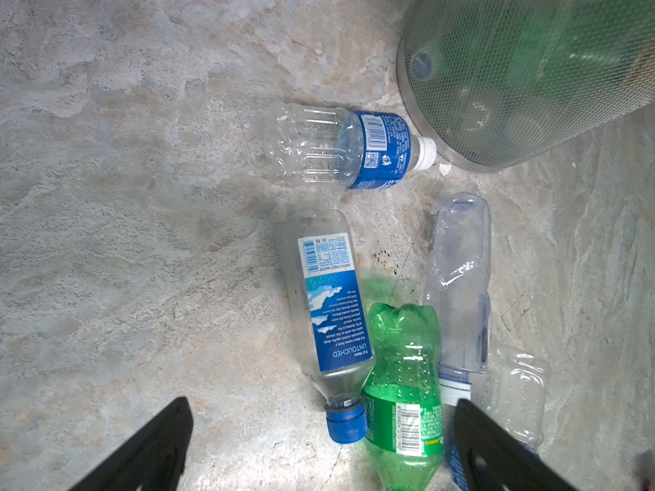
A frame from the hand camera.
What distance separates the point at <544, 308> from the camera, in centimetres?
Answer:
Around 34.5 centimetres.
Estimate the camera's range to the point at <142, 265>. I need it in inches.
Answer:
Around 8.3 inches.
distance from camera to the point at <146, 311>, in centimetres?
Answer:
Around 20.5 centimetres.
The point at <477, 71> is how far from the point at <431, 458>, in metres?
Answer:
Around 0.307 metres.
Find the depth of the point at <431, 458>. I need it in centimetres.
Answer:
Around 19.4 centimetres.
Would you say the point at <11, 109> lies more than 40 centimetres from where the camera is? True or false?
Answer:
False.
